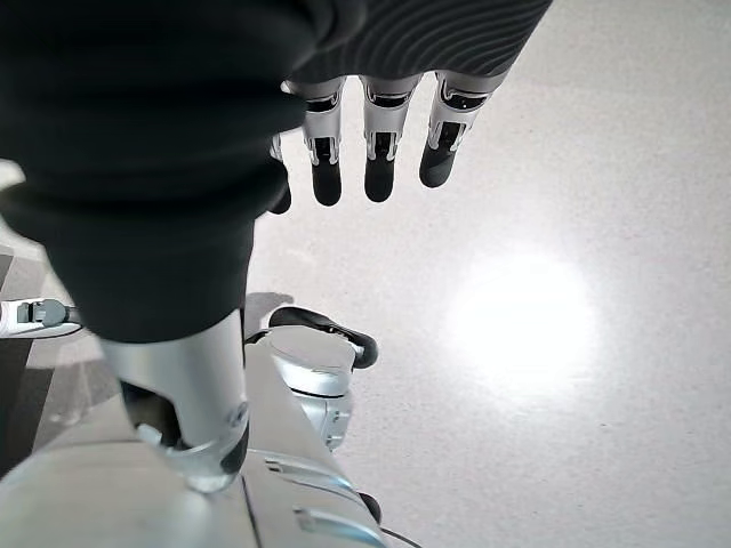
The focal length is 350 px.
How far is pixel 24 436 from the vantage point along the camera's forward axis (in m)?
0.70

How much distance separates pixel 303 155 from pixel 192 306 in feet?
2.51

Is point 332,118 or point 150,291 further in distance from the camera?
point 332,118

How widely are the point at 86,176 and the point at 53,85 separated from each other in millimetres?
11

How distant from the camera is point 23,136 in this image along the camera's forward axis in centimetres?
4.4

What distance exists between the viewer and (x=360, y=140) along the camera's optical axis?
75.9cm

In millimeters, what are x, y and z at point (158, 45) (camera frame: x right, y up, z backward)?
(-24, 28, -42)

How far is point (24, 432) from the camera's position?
2.309ft

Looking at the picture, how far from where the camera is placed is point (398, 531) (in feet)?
1.97

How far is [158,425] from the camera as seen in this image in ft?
0.23

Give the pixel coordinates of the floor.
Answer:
[548, 287]

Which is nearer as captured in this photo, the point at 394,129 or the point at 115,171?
the point at 115,171

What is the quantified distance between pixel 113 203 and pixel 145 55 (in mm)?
20

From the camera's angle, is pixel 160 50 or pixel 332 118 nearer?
pixel 160 50

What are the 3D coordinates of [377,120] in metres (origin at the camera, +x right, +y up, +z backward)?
(0.007, 0.062, -0.139)

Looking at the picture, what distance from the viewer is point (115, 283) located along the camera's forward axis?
53 millimetres

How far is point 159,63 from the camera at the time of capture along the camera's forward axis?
0.04 m
